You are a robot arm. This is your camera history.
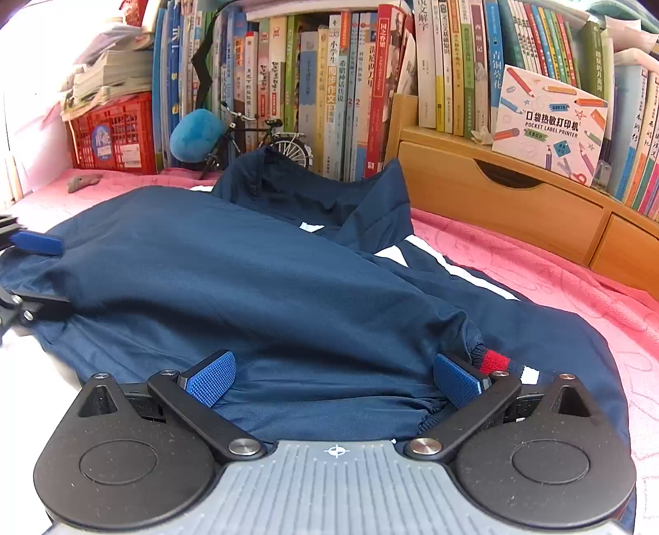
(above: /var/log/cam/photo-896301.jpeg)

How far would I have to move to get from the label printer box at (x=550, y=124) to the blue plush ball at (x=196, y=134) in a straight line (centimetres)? ~39.9 cm.
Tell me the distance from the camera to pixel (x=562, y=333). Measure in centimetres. ~14.3 cm.
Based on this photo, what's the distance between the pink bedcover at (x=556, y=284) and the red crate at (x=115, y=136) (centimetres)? ~66.6 cm.
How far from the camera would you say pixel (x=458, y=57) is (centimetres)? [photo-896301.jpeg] ~25.8 cm.
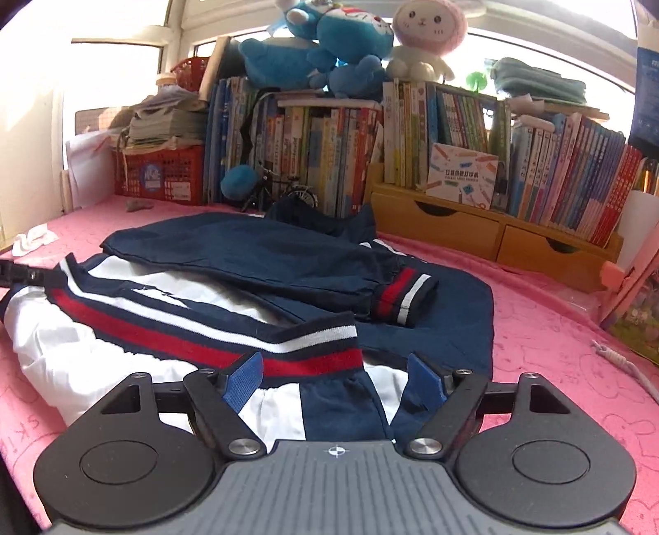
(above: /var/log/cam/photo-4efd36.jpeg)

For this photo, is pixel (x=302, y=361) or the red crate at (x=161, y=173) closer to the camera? Pixel (x=302, y=361).
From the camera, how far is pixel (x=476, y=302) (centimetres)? ~30.5 cm.
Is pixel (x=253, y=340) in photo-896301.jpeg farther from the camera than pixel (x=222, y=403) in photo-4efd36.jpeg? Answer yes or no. Yes.
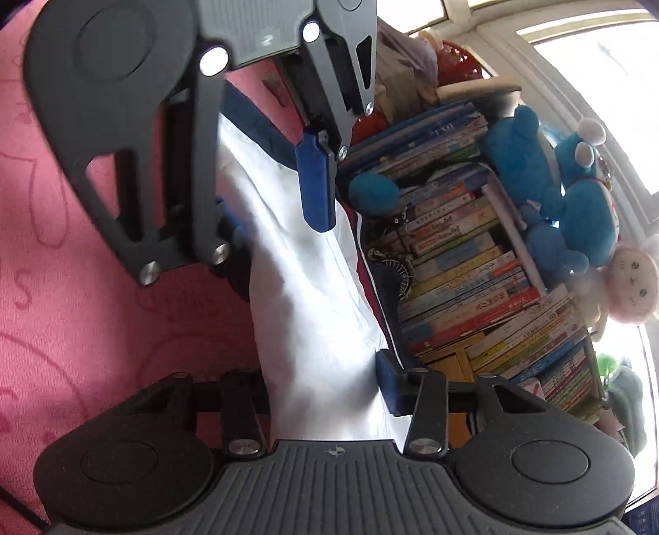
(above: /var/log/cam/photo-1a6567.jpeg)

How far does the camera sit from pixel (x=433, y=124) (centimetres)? ~43.8 cm.
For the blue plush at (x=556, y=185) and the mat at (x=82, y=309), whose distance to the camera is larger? The blue plush.
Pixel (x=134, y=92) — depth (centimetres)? ~5.1 cm.
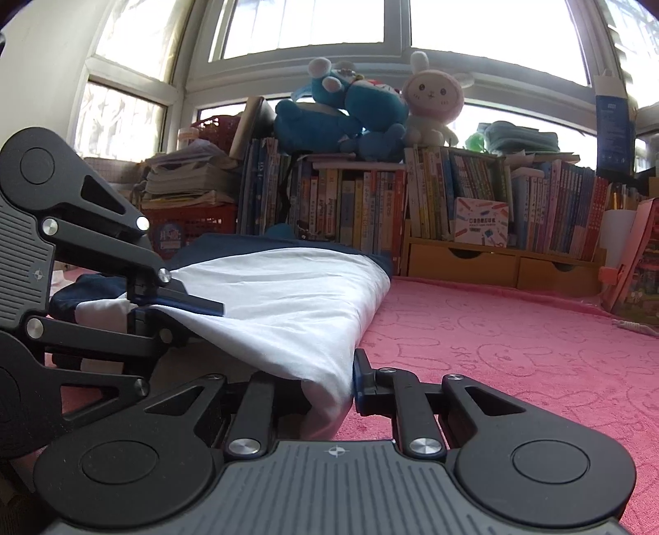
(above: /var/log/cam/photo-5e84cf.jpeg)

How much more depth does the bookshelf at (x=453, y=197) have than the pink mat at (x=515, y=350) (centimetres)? ~34.4 cm.
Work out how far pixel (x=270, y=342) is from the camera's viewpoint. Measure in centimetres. ~10.4 cm.
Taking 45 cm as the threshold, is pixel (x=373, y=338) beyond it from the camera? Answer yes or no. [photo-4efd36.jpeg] No.
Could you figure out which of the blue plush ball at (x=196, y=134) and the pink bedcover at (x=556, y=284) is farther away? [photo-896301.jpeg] The blue plush ball.
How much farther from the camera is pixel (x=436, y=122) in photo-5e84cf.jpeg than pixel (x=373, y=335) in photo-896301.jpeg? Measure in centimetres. 49.0 cm.
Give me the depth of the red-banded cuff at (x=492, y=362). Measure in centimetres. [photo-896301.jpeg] ~12.3 cm.
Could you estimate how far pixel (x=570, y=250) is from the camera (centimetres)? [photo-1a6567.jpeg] ~37.7 cm.
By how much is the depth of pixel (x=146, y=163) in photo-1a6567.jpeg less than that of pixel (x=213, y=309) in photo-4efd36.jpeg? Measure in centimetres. 16.8 cm.
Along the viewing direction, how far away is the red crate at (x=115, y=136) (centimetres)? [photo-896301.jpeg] ~39.5 cm.
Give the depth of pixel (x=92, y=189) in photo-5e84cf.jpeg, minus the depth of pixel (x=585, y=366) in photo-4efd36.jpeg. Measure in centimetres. -15.0 cm.
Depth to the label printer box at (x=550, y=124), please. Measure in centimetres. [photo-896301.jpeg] ~21.0 cm.
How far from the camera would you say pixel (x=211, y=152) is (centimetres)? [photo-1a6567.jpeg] ~7.5 cm.
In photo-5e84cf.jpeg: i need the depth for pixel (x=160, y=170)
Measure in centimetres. ~61.2 cm.
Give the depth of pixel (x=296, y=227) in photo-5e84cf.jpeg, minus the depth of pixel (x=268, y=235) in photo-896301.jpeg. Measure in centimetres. 44.7 cm.
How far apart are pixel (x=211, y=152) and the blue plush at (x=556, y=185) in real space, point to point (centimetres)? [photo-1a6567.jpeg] ~52.2 cm.
